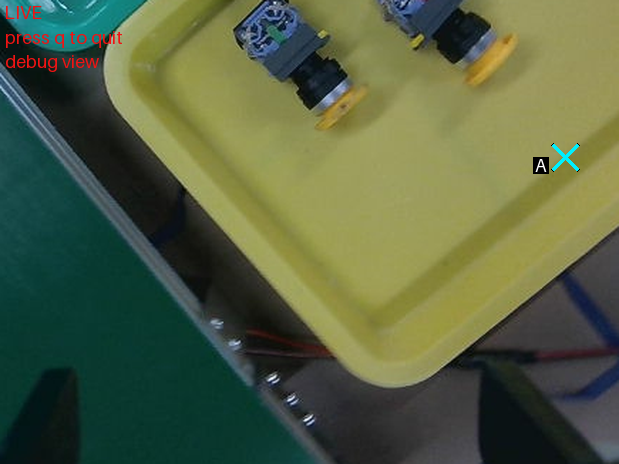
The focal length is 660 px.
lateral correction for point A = right
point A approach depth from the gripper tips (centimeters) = 22.4
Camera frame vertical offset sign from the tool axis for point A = up
